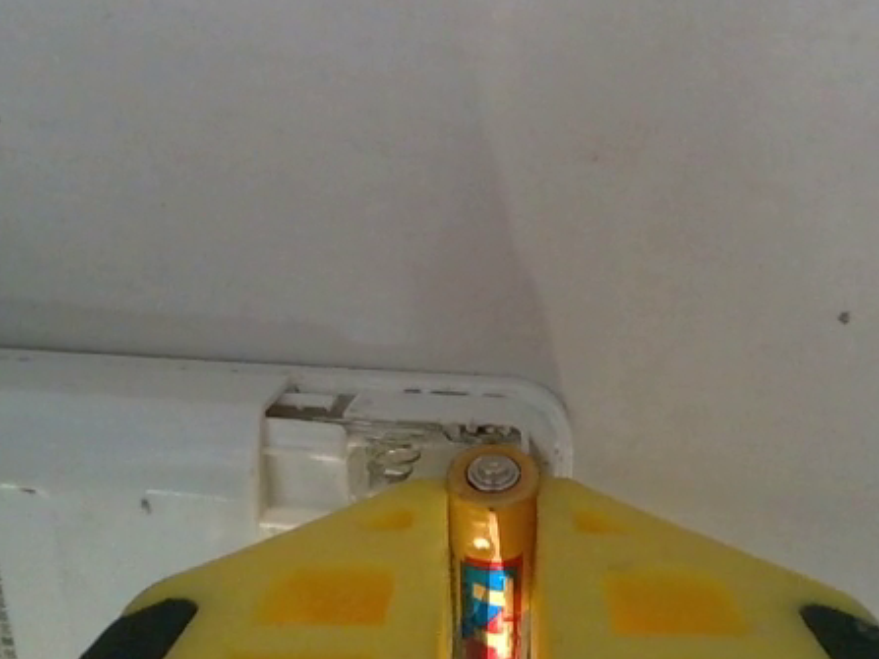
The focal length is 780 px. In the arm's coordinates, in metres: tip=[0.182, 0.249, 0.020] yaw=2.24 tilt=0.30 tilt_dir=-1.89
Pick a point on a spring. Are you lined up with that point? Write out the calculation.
Spring: at (388, 457)
Where the gripper would land: (496, 520)
Offset right in the image ~ -0.013 m
Offset up in the image ~ 0.008 m
Image right, in the arm's axes = (cos(yaw), sin(yaw)) = (cos(2.24), sin(2.24)) = (-0.620, 0.784)
Image up, in the arm's axes = (-sin(yaw), cos(yaw)) = (-0.784, -0.620)
Move = offset right * image right + offset up * image up = -0.013 * (-0.620, 0.784) + 0.008 * (-0.784, -0.620) = (0.002, -0.015) m
Target = tip + move = (0.182, 0.249) + (0.002, -0.015) = (0.184, 0.234) m
Length of the move = sqrt(0.002**2 + (-0.015)**2) = 0.015 m
Lined up (within 0.02 m)? 0.015 < 0.02, so yes
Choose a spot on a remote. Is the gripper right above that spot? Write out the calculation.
Remote: at (40, 461)
Where the gripper would land: (496, 520)
Offset right in the image ~ -0.055 m
Offset up in the image ~ 0.006 m
Image right, in the arm's axes = (cos(yaw), sin(yaw)) = (cos(2.24), sin(2.24)) = (-0.620, 0.784)
Image up, in the arm's axes = (-sin(yaw), cos(yaw)) = (-0.784, -0.620)
Move = offset right * image right + offset up * image up = -0.055 * (-0.620, 0.784) + 0.006 * (-0.784, -0.620) = (0.029, -0.047) m
Target = tip + move = (0.182, 0.249) + (0.029, -0.047) = (0.211, 0.202) m
Length of the move = sqrt(0.029**2 + (-0.047)**2) = 0.055 m
Lined up (within 0.02 m)? 0.055 >= 0.02, so no
